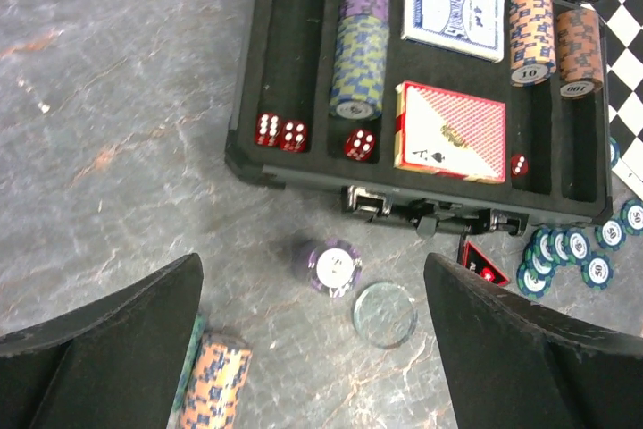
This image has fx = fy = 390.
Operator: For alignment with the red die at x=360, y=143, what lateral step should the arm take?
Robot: right 34 mm
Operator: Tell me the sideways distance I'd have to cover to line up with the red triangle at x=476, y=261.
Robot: right 152 mm
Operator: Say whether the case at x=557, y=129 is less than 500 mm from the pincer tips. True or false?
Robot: true
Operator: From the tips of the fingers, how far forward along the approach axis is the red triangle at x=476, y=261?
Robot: about 116 mm
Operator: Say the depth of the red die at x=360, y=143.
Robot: about 287 mm
